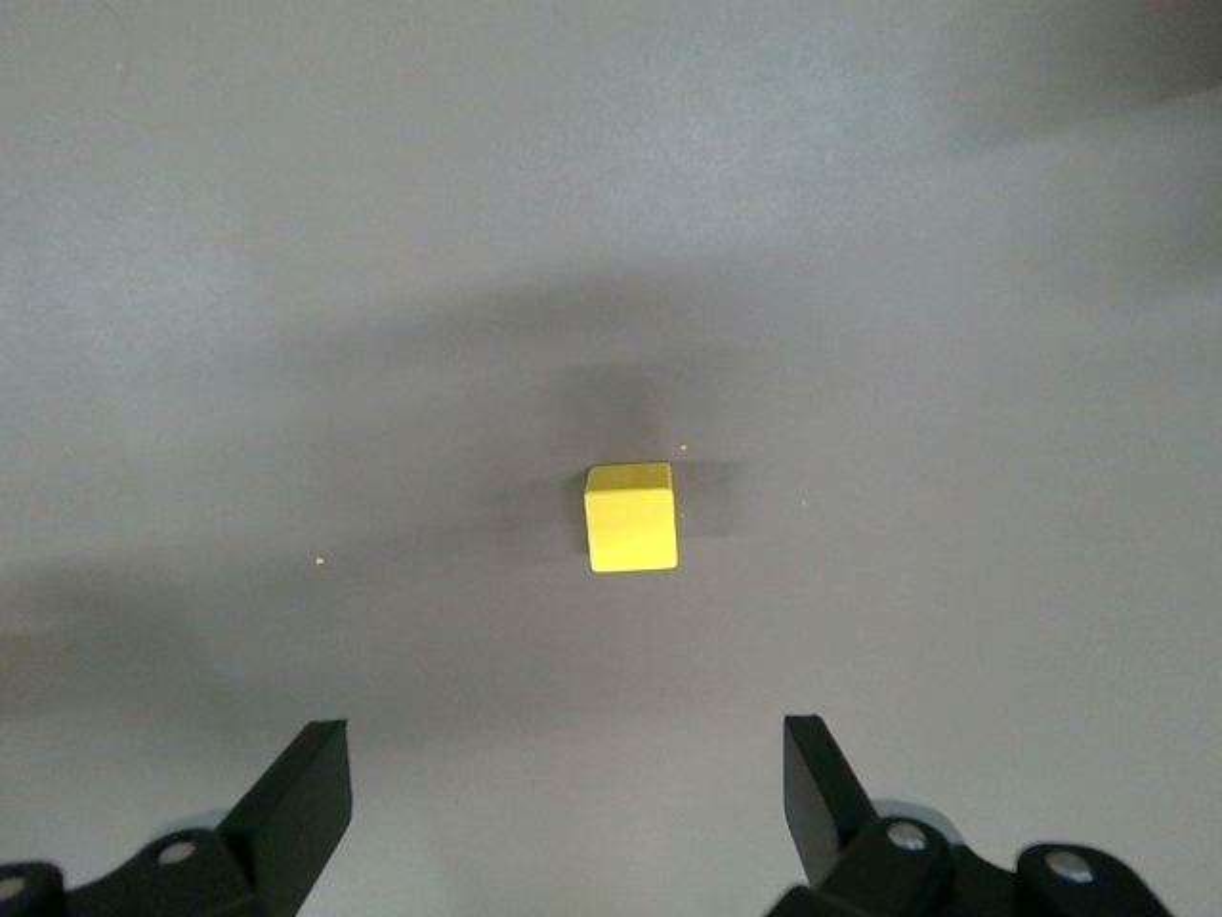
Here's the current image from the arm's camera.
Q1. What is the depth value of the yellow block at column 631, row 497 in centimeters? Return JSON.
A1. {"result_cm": 41.6}

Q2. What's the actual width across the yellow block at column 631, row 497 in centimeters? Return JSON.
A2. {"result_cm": 5.1}

